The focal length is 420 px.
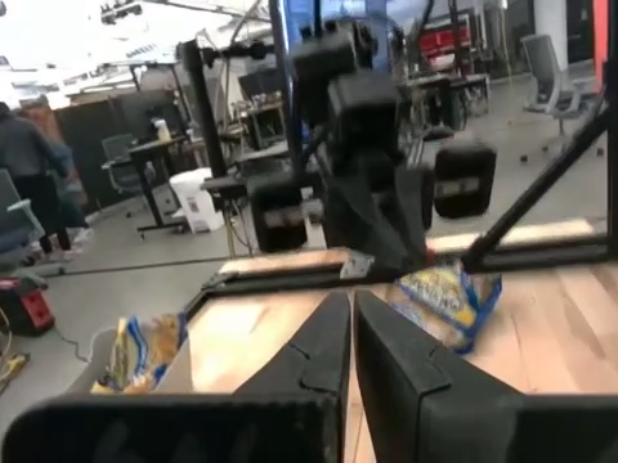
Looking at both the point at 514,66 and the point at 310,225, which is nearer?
the point at 310,225

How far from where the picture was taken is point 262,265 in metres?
0.907

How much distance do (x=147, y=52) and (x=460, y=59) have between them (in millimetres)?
3607

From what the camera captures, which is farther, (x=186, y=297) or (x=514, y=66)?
(x=514, y=66)

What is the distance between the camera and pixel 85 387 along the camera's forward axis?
0.539 metres

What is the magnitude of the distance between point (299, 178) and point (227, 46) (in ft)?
3.468

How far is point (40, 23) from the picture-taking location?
4.466m

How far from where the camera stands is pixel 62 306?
328.3cm

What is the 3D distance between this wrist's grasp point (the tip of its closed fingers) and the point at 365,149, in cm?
23.2

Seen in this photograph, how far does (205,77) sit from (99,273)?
318.2 centimetres

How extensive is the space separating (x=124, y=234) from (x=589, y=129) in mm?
5018

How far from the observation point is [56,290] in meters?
3.663

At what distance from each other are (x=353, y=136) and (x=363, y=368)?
249mm

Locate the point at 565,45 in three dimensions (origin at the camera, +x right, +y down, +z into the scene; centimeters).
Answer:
(283.2, -205.1, 454.4)

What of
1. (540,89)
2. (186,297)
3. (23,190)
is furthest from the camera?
(23,190)

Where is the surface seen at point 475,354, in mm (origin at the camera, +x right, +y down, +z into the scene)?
(207, 152, 511)

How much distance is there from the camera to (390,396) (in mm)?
70

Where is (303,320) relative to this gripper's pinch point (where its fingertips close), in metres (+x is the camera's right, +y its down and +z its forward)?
(-0.020, 0.126, 0.572)

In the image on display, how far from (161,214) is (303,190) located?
459.5 centimetres

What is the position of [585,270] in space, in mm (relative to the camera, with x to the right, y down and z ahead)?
(421, 60, 626)

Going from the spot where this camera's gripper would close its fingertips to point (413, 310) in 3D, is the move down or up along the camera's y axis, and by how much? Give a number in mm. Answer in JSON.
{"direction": "down", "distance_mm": 89}

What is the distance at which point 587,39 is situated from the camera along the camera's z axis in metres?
4.527

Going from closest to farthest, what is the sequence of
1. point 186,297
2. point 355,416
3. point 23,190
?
point 355,416 < point 186,297 < point 23,190

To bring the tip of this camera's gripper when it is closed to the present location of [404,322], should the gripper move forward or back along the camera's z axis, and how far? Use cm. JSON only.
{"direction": "back", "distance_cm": 2.4}

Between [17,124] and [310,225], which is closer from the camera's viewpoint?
[310,225]

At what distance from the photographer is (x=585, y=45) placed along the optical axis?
4549 mm

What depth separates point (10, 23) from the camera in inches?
170.11
